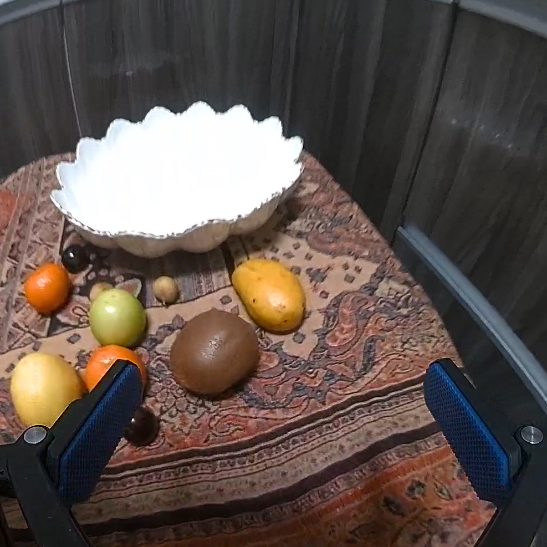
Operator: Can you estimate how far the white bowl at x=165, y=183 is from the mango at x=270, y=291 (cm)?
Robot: 23.5 centimeters
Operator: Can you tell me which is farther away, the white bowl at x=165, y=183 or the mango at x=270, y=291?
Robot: the white bowl
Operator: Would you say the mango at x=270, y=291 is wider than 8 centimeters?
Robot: nope
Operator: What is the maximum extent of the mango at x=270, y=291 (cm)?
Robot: 7.0 centimeters
